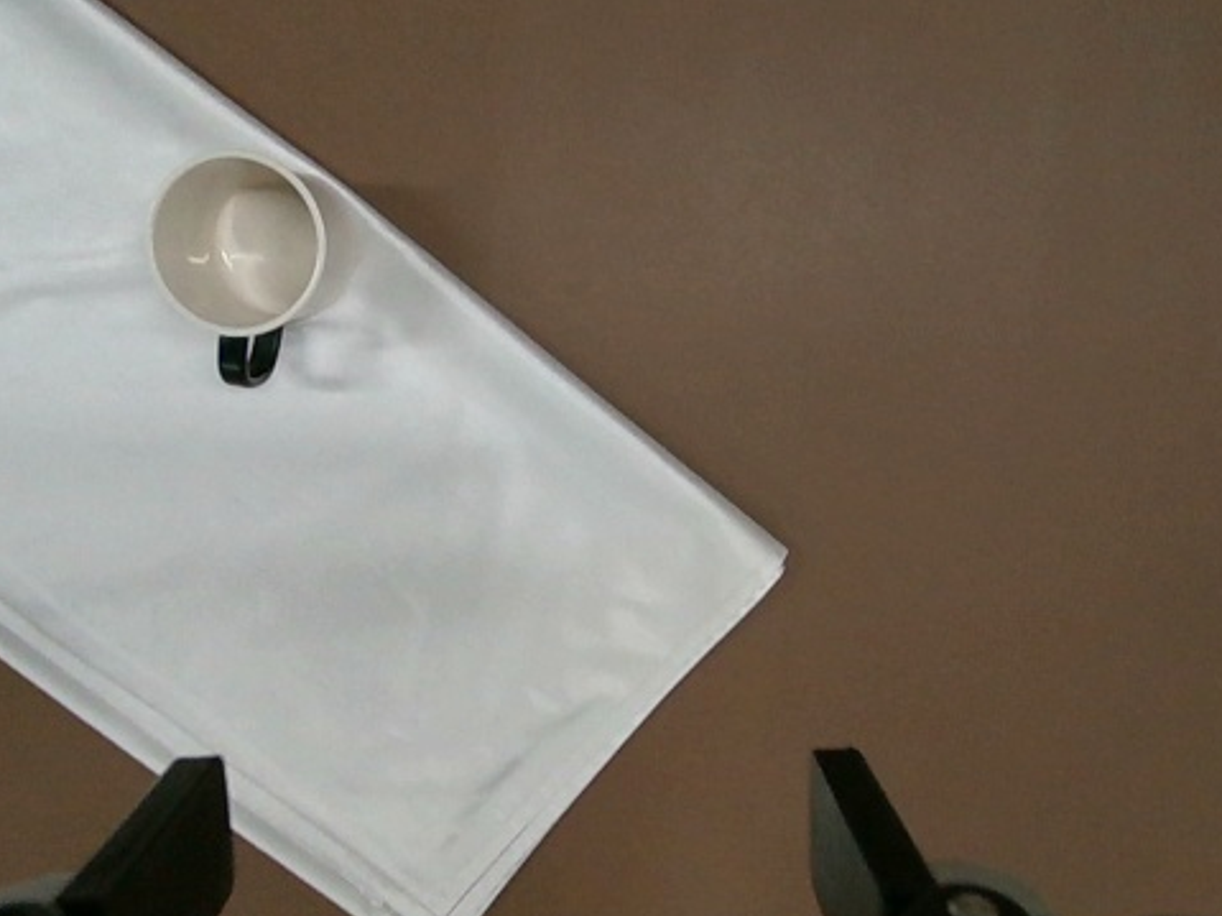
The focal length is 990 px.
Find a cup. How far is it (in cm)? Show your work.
Pixel: (238, 225)
Opposite edges: (187, 167), (290, 319)
Size in pixels = sqrt((290 - 187)^2 + (319 - 167)^2) = 184 px
Real size ≈ 10.4 cm
Distance = focal length * real size / size in pixels = 990 * 10.4 / 184 = 56.0 cm
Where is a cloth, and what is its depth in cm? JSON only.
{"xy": [404, 580], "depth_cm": 61.0}
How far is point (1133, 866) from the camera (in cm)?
62.0
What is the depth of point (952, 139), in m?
0.58
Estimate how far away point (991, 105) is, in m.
0.58
